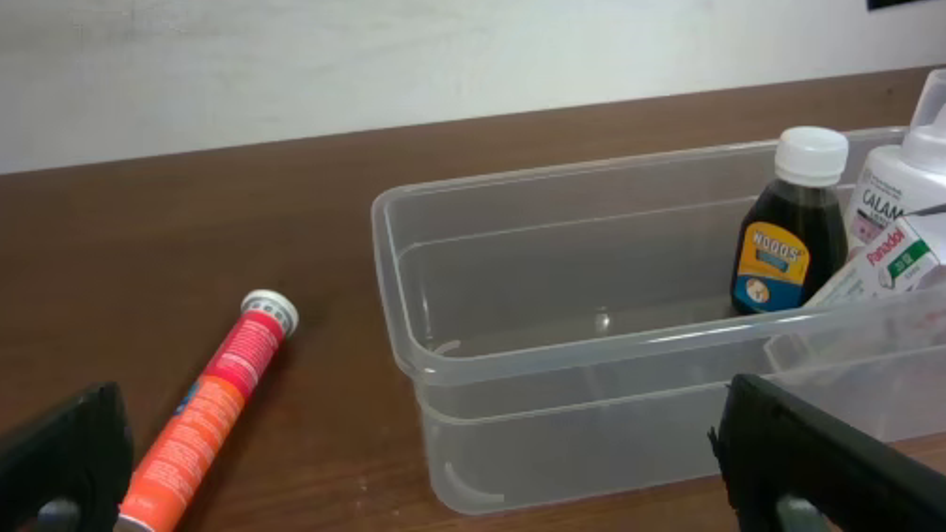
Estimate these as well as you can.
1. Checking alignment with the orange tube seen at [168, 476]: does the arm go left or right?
With respect to the fingers, the orange tube is located on the left.
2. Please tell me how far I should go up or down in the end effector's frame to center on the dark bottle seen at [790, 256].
The up/down move of the end effector in its own frame that lines it up with the dark bottle seen at [790, 256] is 96 mm down.
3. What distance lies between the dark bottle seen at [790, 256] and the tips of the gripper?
The dark bottle seen at [790, 256] sits 292 mm from the gripper's fingertips.
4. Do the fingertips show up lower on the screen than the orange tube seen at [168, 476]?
No.
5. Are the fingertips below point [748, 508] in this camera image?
No.
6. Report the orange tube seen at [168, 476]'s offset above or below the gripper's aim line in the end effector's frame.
For the arm to point straight at the orange tube seen at [168, 476], its up/down shift in the gripper frame is 150 mm down.
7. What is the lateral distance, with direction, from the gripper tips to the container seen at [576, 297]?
With respect to the gripper tips, the lateral displacement of the container seen at [576, 297] is 86 mm right.
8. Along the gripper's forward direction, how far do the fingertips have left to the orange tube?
The along-axis distance from the fingertips to the orange tube works out to 109 mm.
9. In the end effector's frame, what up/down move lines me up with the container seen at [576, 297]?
The up/down move of the end effector in its own frame that lines it up with the container seen at [576, 297] is 141 mm down.
